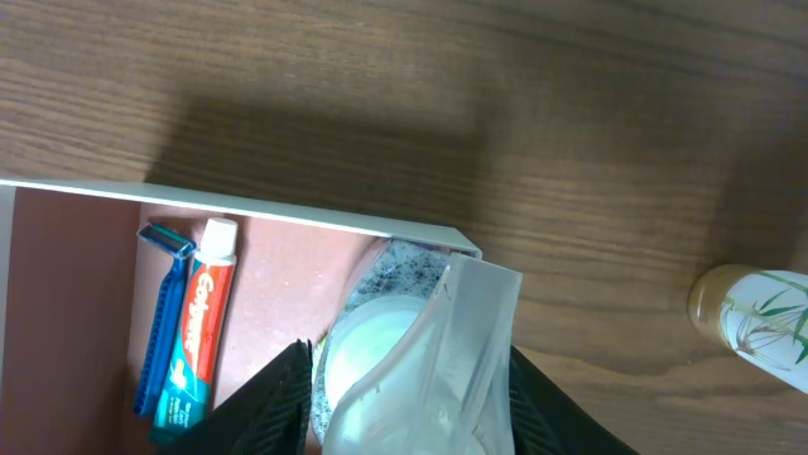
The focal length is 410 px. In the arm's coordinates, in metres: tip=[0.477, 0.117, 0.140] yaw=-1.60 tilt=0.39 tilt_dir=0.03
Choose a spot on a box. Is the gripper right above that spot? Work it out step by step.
Box: at (82, 273)
Going straight down, the gripper lands at: (399, 376)
Gap right in the image ~ -0.160 m
Gap up in the image ~ 0.005 m
Image right, in the arm's axes = (cos(yaw), sin(yaw)) = (cos(-1.60), sin(-1.60)) = (-0.029, -1.000)
Image up, in the arm's axes = (-sin(yaw), cos(yaw)) = (1.000, -0.029)
Move = gap right * image right + gap up * image up = -0.160 * (-0.029, -1.000) + 0.005 * (1.000, -0.029) = (0.010, 0.160) m
Goal = tip + move = (0.477, 0.117) + (0.010, 0.160) = (0.487, 0.277) m
Distance to move = sqrt(0.010**2 + 0.160**2) = 0.160 m
Lined up (within 0.02 m)? 0.160 >= 0.02, so no
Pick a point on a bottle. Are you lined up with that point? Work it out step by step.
Bottle: at (748, 302)
Going straight down, the gripper lands at: (399, 376)
Gap right in the image ~ 0.167 m
Gap up in the image ~ -0.005 m, ignoring height (the point only appears above the landing spot because of the viewpoint)
Image right, in the arm's axes = (cos(yaw), sin(yaw)) = (cos(-1.60), sin(-1.60)) = (-0.029, -1.000)
Image up, in the arm's axes = (-sin(yaw), cos(yaw)) = (1.000, -0.029)
Move = gap right * image right + gap up * image up = 0.167 * (-0.029, -1.000) + (-0.005) * (1.000, -0.029) = (-0.010, -0.167) m
Goal = tip + move = (0.477, 0.117) + (-0.010, -0.167) = (0.467, -0.050) m
Distance to move = sqrt((-0.010)**2 + (-0.167)**2) = 0.167 m
Lined up (within 0.02 m)? 0.167 >= 0.02, so no
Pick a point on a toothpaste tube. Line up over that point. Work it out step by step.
Toothpaste tube: at (181, 412)
Going straight down, the gripper lands at: (399, 376)
Gap right in the image ~ -0.132 m
Gap up in the image ~ -0.081 m
Image right, in the arm's axes = (cos(yaw), sin(yaw)) = (cos(-1.60), sin(-1.60)) = (-0.029, -1.000)
Image up, in the arm's axes = (-sin(yaw), cos(yaw)) = (1.000, -0.029)
Move = gap right * image right + gap up * image up = -0.132 * (-0.029, -1.000) + (-0.081) * (1.000, -0.029) = (-0.077, 0.134) m
Goal = tip + move = (0.477, 0.117) + (-0.077, 0.134) = (0.400, 0.251) m
Distance to move = sqrt((-0.077)**2 + 0.134**2) = 0.155 m
Lined up to begin with (within 0.02 m)? 0.155 >= 0.02, so no
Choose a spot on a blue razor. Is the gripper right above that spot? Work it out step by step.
Blue razor: at (155, 233)
Going straight down, the gripper lands at: (399, 376)
Gap right in the image ~ -0.144 m
Gap up in the image ~ 0.024 m
Image right, in the arm's axes = (cos(yaw), sin(yaw)) = (cos(-1.60), sin(-1.60)) = (-0.029, -1.000)
Image up, in the arm's axes = (-sin(yaw), cos(yaw)) = (1.000, -0.029)
Move = gap right * image right + gap up * image up = -0.144 * (-0.029, -1.000) + 0.024 * (1.000, -0.029) = (0.028, 0.143) m
Goal = tip + move = (0.477, 0.117) + (0.028, 0.143) = (0.505, 0.260) m
Distance to move = sqrt(0.028**2 + 0.143**2) = 0.146 m
Lined up (within 0.02 m)? 0.146 >= 0.02, so no
